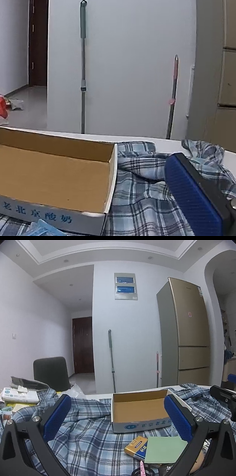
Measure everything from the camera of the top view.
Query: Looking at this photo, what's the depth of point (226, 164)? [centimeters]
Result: 45.2cm
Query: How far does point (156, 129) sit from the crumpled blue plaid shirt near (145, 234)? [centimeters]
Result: 131.5cm
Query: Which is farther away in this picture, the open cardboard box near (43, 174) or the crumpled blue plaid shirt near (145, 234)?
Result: the open cardboard box
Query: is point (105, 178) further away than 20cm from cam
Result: yep
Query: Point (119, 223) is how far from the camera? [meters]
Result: 0.284m
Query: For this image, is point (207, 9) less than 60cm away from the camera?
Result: nope
